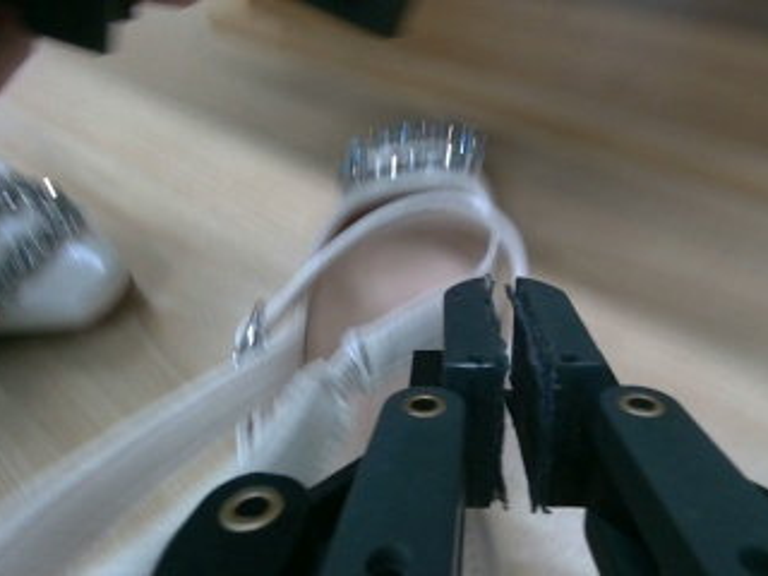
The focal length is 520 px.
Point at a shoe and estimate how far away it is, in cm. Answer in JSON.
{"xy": [37, 272], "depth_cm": 20.0}
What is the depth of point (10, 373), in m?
0.212
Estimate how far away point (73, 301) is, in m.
0.199
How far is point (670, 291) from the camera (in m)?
0.205
